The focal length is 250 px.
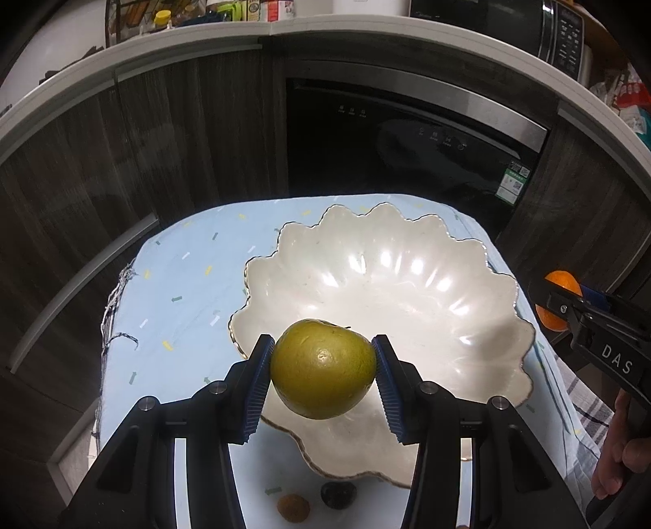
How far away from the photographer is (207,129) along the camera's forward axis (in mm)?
452

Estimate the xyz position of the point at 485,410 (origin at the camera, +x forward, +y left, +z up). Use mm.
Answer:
(60, -54, -44)

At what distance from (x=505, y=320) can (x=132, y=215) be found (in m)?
0.659

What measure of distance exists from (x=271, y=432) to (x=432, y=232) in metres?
0.274

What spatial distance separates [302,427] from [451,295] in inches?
8.58

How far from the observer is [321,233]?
0.275m

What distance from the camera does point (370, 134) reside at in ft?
1.564

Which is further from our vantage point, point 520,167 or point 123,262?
point 123,262

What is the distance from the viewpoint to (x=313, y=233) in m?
0.271

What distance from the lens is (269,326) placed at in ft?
0.719

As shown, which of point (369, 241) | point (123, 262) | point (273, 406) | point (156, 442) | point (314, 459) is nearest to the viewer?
point (156, 442)

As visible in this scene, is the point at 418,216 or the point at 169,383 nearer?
the point at 169,383

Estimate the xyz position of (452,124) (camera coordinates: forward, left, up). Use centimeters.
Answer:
(35.2, -24.2, 28.0)

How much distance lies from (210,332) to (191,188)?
1.398ft

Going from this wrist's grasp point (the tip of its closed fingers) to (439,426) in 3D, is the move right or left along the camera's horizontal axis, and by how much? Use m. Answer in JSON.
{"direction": "right", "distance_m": 0.033}

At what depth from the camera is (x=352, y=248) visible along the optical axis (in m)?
0.289

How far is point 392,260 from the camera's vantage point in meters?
0.292

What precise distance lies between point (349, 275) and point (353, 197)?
0.174 m

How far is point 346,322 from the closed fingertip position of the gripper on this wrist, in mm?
128

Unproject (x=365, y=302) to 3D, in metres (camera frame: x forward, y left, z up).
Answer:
(0.272, -0.049, -0.028)

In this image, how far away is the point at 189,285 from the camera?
0.280 m

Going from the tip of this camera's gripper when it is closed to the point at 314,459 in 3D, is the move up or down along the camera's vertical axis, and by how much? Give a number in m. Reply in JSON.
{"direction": "down", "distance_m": 0.080}

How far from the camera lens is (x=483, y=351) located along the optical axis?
0.709ft

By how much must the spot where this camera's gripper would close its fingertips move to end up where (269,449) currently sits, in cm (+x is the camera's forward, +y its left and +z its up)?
(4.5, 4.5, -11.5)

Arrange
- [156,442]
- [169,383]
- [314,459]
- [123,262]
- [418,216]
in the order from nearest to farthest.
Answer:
[156,442] → [314,459] → [169,383] → [418,216] → [123,262]

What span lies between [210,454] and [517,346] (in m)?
0.261

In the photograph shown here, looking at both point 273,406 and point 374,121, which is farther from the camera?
point 374,121
